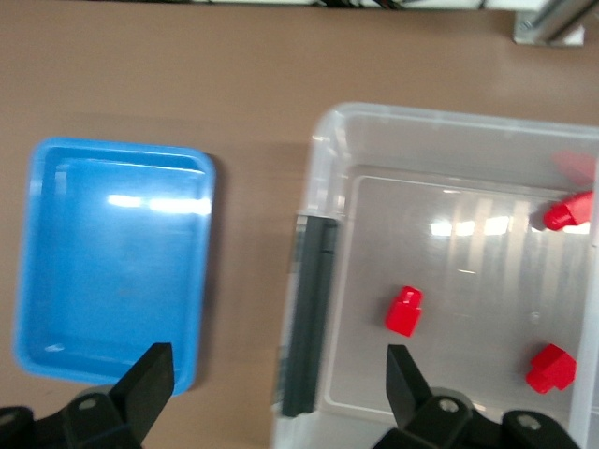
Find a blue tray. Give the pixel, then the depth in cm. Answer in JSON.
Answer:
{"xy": [112, 253], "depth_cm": 51.6}

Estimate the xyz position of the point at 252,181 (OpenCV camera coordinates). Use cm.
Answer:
(-6.9, -6.4, 49.6)

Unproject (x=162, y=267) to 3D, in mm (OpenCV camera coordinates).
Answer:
(-197, 54, 509)

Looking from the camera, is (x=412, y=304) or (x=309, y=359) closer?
(x=309, y=359)

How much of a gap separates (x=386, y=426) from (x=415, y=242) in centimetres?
24.6

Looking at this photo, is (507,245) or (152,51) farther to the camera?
(152,51)

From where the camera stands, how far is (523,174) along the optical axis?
1.387ft

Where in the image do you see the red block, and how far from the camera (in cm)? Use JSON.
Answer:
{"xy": [405, 311], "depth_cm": 43.9}

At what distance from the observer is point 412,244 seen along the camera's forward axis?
1.552 feet

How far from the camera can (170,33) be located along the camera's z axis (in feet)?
1.665

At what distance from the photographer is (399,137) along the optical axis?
0.351 metres

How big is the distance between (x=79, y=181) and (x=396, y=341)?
0.499 meters

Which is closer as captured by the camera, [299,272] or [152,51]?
[299,272]

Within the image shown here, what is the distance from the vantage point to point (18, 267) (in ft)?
1.752

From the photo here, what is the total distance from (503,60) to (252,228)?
39.3cm

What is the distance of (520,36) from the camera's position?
1.474 ft

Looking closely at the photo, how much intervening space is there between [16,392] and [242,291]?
379 mm

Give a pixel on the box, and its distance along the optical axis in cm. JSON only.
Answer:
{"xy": [328, 149], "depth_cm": 31.9}

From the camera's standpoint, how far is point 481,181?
46.1 centimetres

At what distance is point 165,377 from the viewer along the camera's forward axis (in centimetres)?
14.3
